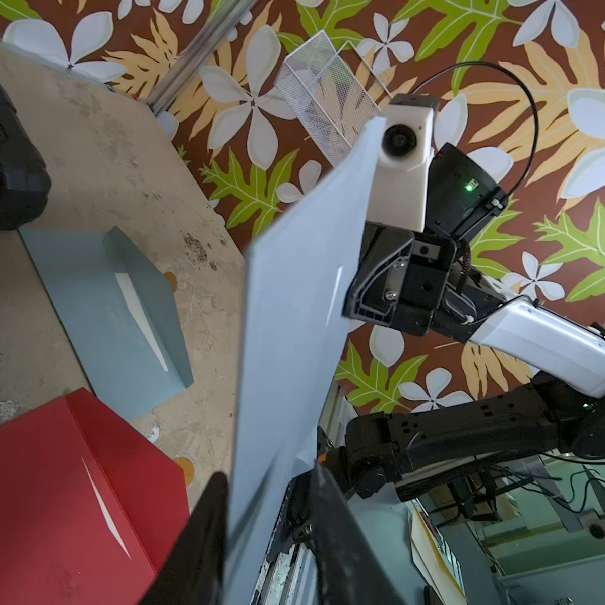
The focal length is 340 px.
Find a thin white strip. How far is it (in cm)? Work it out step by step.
Location: (124, 280)
Opposite edges: (120, 272), (157, 357)
Size in the image = sqrt((157 - 120)^2 + (357 - 272)^2) = 93 px
True size: about 11.3 cm
Depth = focal length * true size / size in the image = 340 * 11.3 / 93 = 41.3 cm
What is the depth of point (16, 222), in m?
0.322
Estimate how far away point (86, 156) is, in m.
0.500
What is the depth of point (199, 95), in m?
0.796
